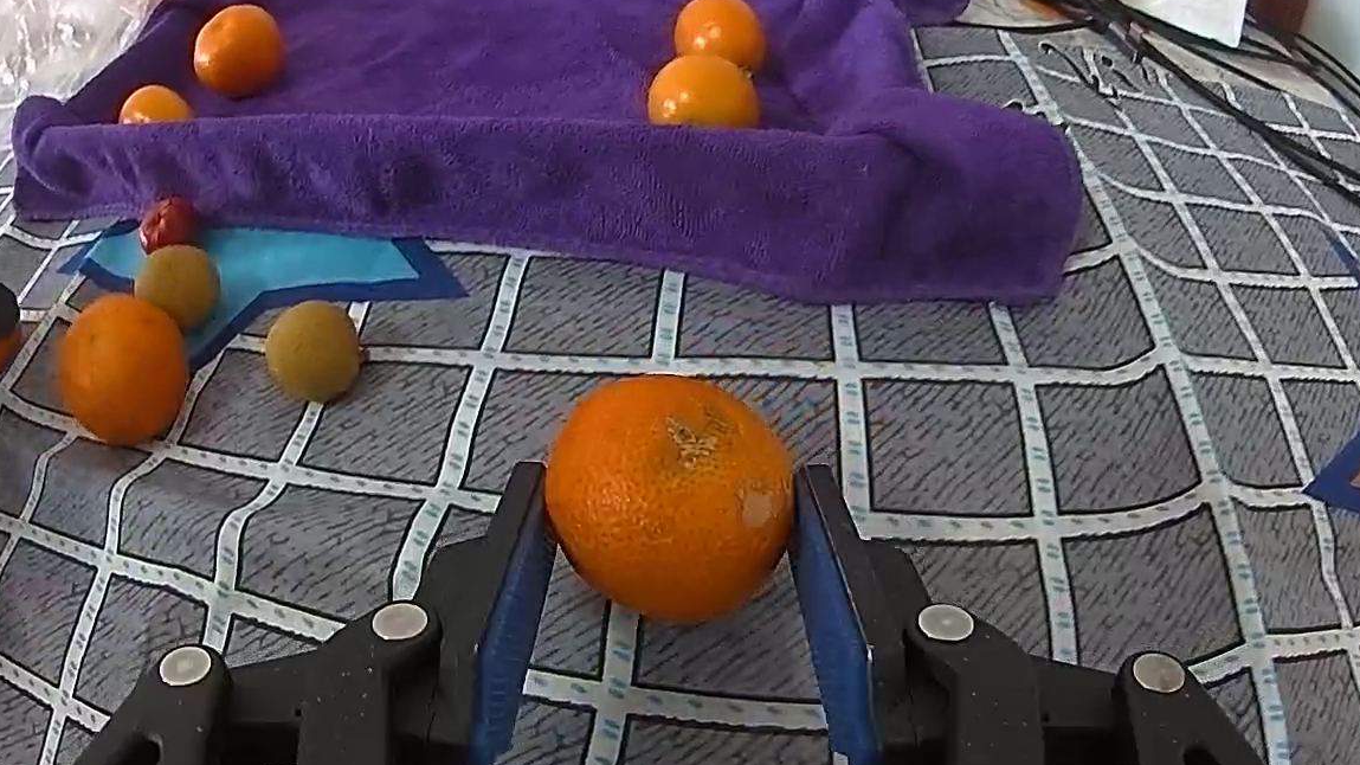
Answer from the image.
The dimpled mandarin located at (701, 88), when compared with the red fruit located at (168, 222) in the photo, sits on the right.
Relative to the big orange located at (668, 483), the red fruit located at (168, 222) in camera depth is farther.
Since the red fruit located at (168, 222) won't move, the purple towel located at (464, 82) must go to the left in the image to meet it.
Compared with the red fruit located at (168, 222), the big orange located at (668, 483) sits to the right in the photo.
